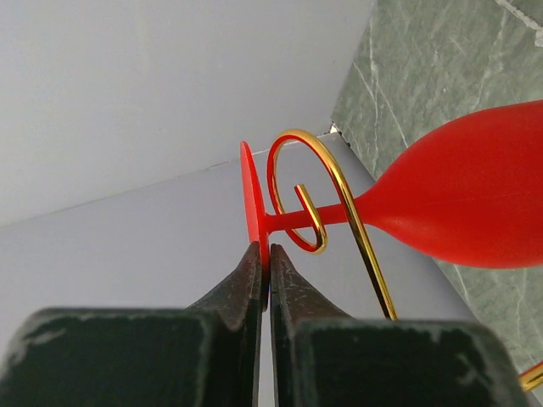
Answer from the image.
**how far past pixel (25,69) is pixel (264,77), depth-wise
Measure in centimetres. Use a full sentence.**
The range offset of pixel (264,77) beyond pixel (25,69) is 14.5 cm.

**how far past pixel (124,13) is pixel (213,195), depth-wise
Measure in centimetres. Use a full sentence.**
The range offset of pixel (213,195) beyond pixel (124,13) is 20.9 cm.

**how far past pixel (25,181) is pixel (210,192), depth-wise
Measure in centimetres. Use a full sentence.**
The range offset of pixel (210,192) beyond pixel (25,181) is 11.8 cm.

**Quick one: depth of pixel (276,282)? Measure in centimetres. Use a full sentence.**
The depth of pixel (276,282) is 9.5 cm.

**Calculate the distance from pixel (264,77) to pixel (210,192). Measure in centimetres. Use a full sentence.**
The real-world distance between pixel (264,77) and pixel (210,192) is approximately 19.1 cm.

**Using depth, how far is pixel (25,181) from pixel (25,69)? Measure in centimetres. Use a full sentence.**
The direct distance between pixel (25,181) and pixel (25,69) works out to 15.5 cm.

